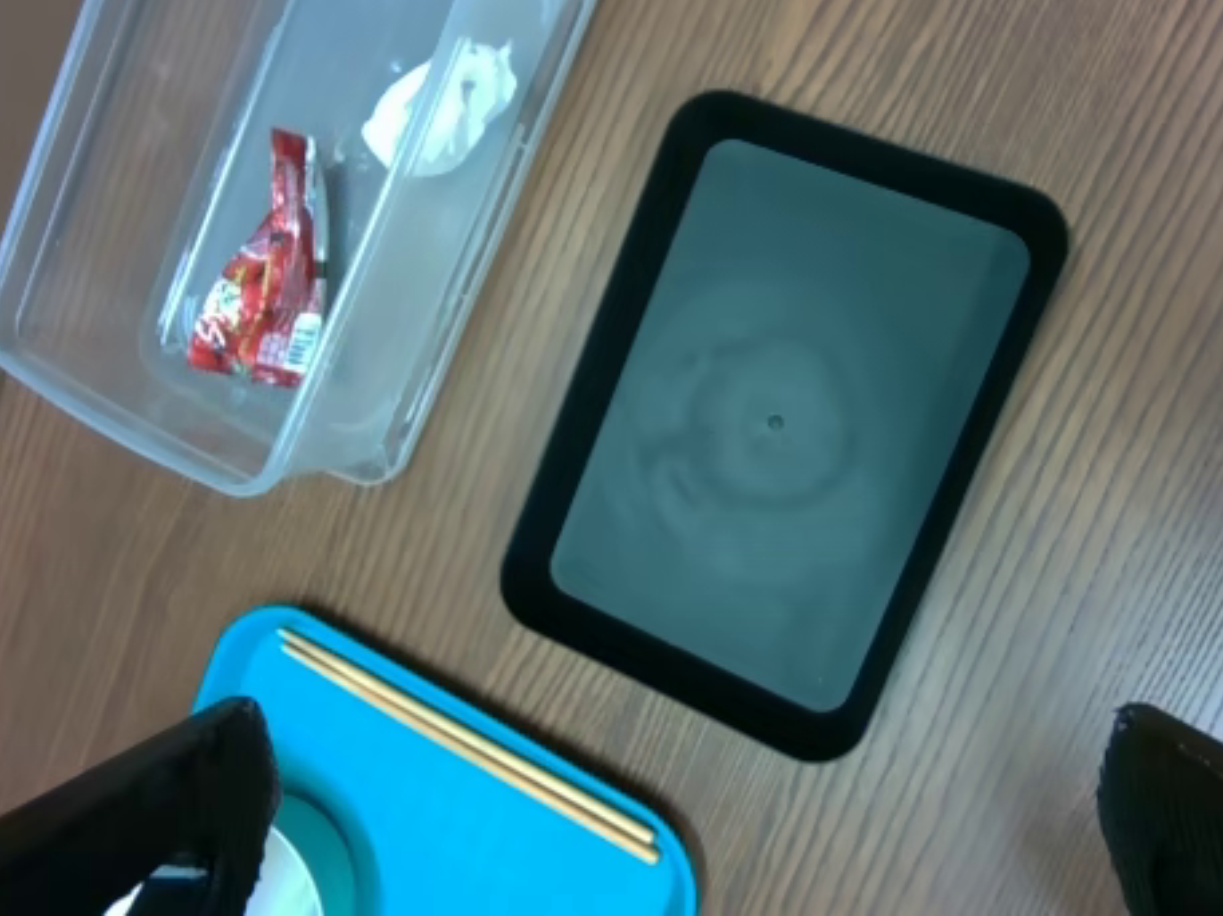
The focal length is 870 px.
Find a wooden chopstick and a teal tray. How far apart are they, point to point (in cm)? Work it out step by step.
Wooden chopstick: pixel (491, 756), depth ~ 46.0 cm
Teal tray: pixel (461, 847), depth ~ 47.1 cm
Offset across the image ~ 5.7 cm
Depth offset = 47.1 - 46.0 = 1.1 cm
Straight-line distance = sqrt(offset across the image**2 + depth offset**2) = sqrt(5.7**2 + 1.1**2) = 5.8 cm
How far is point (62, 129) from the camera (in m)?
0.40
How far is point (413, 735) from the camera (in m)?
0.48
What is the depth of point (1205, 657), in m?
0.39
